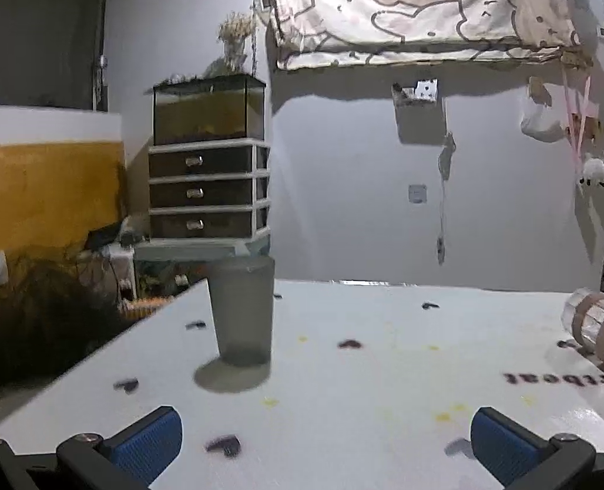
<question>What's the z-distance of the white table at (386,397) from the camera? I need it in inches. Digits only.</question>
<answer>15.5</answer>
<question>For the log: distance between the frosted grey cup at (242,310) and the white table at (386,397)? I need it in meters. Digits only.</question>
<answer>0.171</answer>
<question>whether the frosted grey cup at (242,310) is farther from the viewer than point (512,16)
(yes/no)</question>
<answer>no</answer>
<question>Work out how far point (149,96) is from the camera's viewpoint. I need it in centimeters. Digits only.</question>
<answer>144.3</answer>
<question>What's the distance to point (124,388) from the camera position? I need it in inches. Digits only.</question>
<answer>16.4</answer>
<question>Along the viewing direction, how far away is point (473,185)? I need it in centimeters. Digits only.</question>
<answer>128.5</answer>
